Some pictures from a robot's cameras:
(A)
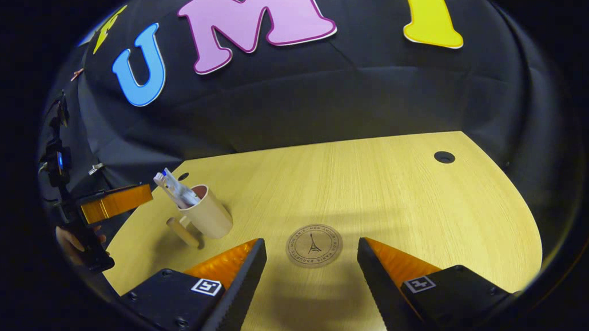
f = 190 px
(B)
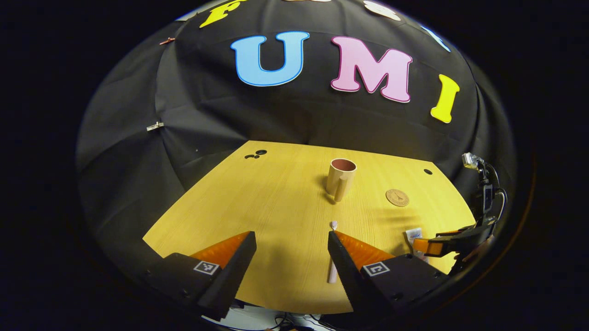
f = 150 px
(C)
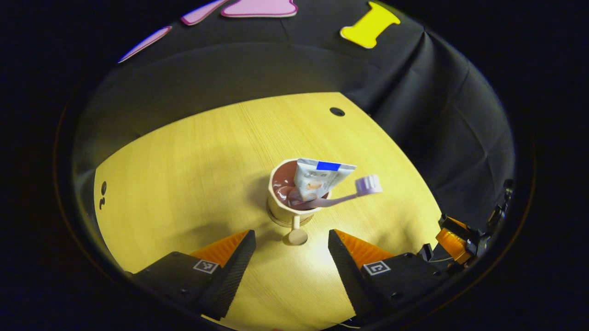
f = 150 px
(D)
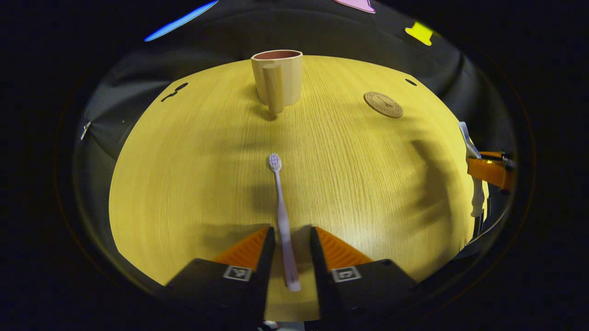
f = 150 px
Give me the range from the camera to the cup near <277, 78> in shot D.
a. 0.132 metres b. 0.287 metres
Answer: a
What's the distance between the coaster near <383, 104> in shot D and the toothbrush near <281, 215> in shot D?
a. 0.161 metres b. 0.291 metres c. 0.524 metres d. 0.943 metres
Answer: b
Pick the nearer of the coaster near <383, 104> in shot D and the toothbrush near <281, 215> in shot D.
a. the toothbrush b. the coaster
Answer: a
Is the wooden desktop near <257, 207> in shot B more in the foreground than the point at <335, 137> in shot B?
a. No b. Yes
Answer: b
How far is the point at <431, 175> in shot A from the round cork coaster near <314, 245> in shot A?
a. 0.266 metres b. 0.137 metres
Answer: a
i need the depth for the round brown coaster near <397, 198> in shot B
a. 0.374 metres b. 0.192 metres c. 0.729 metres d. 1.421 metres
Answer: a
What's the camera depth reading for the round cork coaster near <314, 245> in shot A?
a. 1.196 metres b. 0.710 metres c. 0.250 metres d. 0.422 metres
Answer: c
